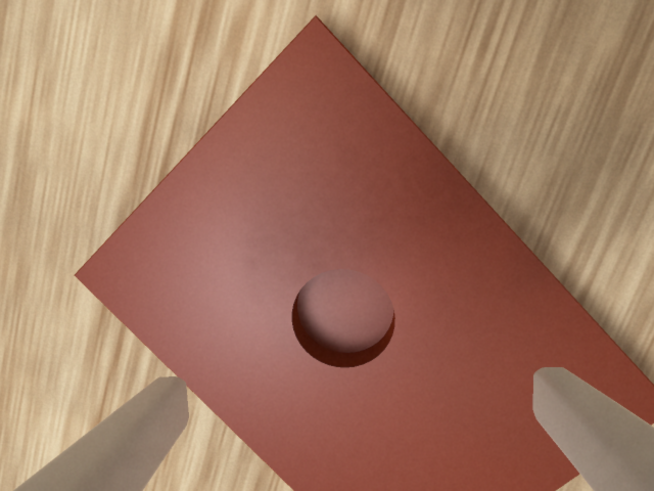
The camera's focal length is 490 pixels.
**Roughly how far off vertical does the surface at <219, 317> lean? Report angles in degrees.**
around 90 degrees

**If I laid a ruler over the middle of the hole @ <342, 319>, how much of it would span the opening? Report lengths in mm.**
around 35 mm

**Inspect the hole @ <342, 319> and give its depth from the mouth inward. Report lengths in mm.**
around 12 mm

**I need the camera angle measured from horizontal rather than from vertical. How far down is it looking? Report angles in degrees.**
around 77 degrees

